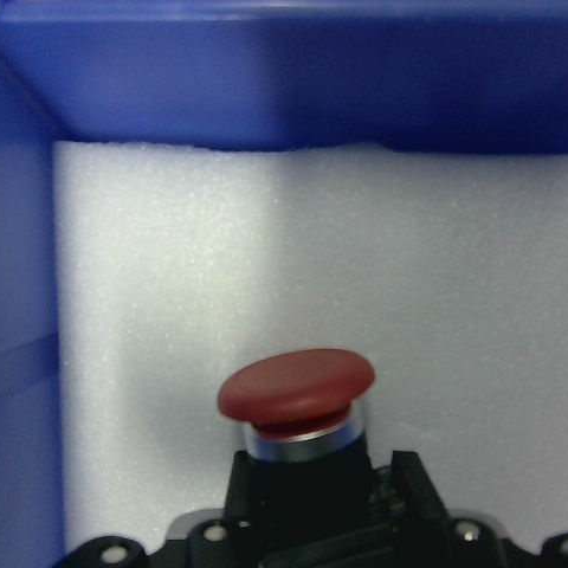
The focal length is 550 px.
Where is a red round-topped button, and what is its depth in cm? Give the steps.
Position in the image: (301, 391)
Edges: (220, 409), (374, 375)
Apparent size = √((374 - 220)² + (409 - 375)²) = 158 px
Real size ≈ 4.4 cm
Depth = focal length · real size / apparent size = 550 · 4.4 / 158 = 15.3 cm
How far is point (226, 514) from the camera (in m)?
0.12
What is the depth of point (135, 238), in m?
0.18
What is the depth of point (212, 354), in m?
0.18
